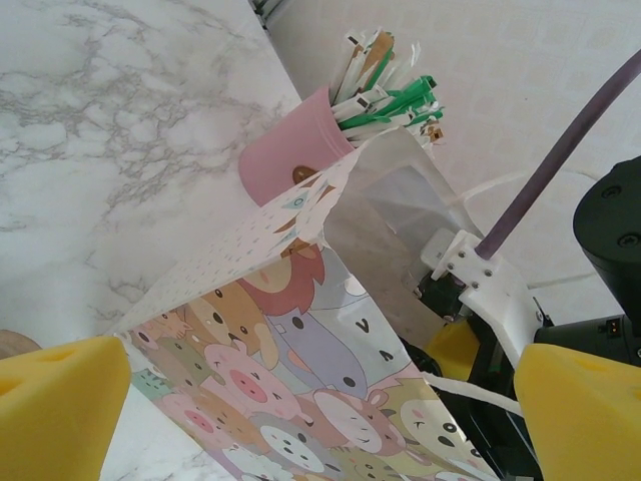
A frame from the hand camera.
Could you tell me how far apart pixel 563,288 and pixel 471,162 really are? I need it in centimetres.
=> Around 23.7 cm
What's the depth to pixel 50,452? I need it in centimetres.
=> Around 7.0 cm
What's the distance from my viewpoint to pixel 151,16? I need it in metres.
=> Around 0.477 m
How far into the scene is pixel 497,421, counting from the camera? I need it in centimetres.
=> Around 17.9 cm
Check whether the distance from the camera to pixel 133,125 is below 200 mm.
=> No
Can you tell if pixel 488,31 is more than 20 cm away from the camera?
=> Yes
